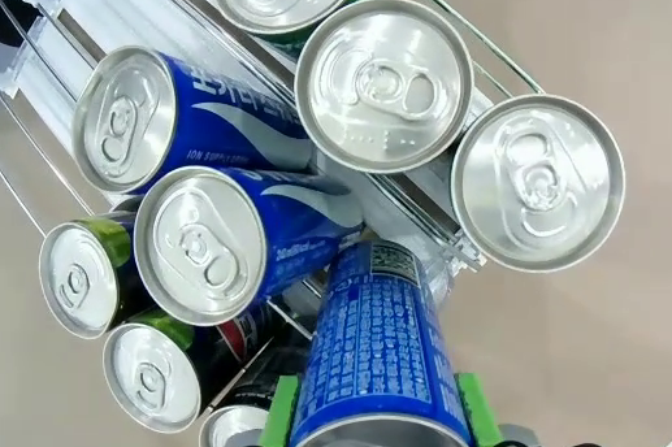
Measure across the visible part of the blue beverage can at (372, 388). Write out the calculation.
Real span ~ 4.2 cm
Opposite edges: (300, 388), (456, 388)
Apparent span = 456 - 300 = 156 px
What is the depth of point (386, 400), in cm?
10.3
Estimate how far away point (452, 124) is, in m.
0.129
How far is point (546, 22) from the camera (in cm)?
24.4
